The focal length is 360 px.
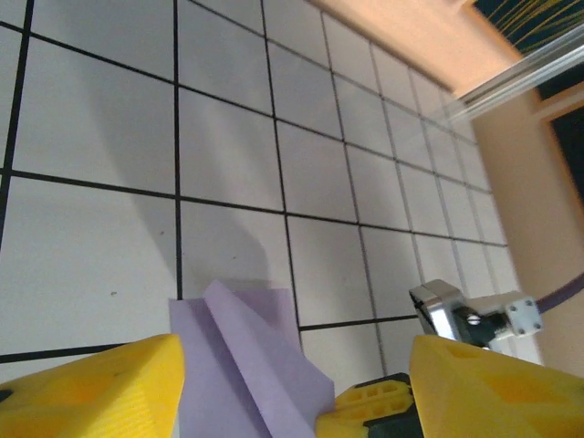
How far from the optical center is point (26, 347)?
18.3 cm

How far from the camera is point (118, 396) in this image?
0.063 m

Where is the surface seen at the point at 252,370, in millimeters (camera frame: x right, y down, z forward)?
(-25, 100, 240)

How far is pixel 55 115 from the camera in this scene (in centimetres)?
22.7

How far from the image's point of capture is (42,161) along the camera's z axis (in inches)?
8.43

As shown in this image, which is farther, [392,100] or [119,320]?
[392,100]

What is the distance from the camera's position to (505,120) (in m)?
0.724

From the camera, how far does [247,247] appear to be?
0.287 metres

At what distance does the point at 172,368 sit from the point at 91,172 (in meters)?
0.186

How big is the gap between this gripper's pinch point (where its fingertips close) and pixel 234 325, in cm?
15.8

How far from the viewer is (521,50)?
25.80 inches

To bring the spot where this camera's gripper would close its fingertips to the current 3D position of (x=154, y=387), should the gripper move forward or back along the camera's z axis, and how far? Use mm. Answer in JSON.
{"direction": "back", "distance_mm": 17}

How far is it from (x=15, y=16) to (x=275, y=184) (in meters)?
0.214

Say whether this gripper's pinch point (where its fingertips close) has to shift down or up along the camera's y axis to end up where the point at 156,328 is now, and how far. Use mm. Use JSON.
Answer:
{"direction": "down", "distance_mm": 33}

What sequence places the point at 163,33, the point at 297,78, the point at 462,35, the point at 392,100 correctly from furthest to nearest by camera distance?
the point at 462,35 > the point at 392,100 > the point at 297,78 > the point at 163,33

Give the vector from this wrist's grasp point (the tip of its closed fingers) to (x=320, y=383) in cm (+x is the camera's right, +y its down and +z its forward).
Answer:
(1.9, 7.3, 14.4)

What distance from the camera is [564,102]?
65.3 centimetres

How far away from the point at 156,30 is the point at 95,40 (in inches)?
2.18

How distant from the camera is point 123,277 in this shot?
0.223 metres

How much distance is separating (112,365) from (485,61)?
0.791m

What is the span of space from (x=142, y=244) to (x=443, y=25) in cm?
57.9

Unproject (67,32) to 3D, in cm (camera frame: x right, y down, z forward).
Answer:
(-15.5, -13.1, 24.9)

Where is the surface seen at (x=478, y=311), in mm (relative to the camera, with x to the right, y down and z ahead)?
(106, 51, 202)

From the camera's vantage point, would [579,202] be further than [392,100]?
Yes

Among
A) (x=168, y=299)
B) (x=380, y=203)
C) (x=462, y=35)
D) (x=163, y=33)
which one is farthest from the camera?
(x=462, y=35)

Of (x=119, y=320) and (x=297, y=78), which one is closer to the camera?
(x=119, y=320)
